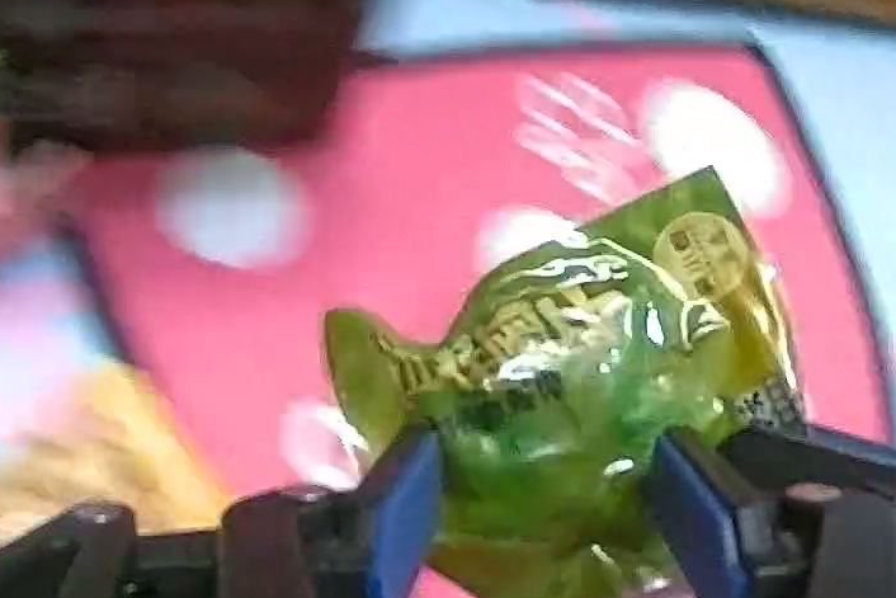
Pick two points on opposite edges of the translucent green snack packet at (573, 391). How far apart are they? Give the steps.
True size ~ 6.1 cm
Edges: (521, 254), (649, 588)
Apparent size = sqrt((649 - 521)**2 + (588 - 254)**2) = 358 px
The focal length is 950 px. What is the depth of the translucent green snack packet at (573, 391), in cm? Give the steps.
Distance = focal length * true size / apparent size = 950 * 6.1 / 358 = 16.2 cm
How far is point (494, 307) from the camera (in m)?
0.157
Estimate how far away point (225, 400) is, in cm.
15.6
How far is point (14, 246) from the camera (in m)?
0.149
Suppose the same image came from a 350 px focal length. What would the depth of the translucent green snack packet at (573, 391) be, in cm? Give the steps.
Distance = focal length * true size / apparent size = 350 * 6.1 / 358 = 6.0 cm
